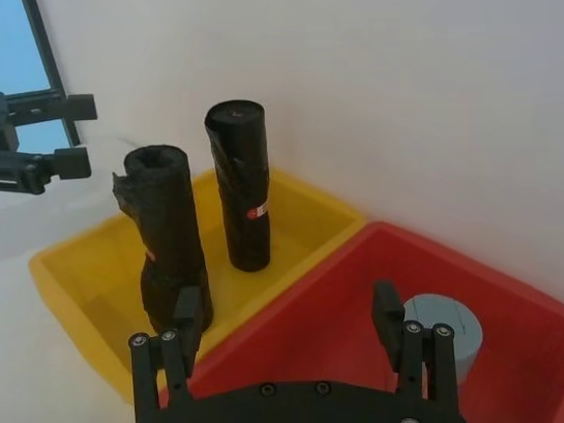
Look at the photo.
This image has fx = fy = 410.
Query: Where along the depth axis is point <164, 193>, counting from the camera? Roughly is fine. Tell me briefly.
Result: About 25 cm from the camera.
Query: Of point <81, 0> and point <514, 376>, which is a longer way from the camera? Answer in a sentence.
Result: Point <81, 0> is farther.
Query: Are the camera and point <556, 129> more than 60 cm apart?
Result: no
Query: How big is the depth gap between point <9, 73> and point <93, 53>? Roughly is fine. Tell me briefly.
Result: by 32 cm
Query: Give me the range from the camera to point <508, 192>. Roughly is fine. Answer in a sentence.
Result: The camera is 29 cm from point <508, 192>.
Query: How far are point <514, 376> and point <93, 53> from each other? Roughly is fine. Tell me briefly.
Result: Roughly 64 cm.
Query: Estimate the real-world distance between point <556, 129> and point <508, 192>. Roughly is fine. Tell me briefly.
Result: Best guess: 5 cm.
